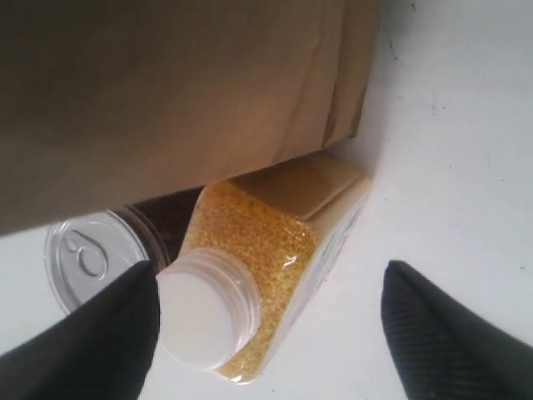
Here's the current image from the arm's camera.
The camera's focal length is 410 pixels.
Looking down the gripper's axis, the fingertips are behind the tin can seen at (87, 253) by 0.091 m.
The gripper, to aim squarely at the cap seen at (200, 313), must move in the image down.
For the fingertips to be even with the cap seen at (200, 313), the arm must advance 0.016 m.
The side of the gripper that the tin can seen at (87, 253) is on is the left.
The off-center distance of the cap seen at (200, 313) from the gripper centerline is 0.024 m left.
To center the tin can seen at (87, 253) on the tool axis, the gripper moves 0.096 m left and 0.041 m down.
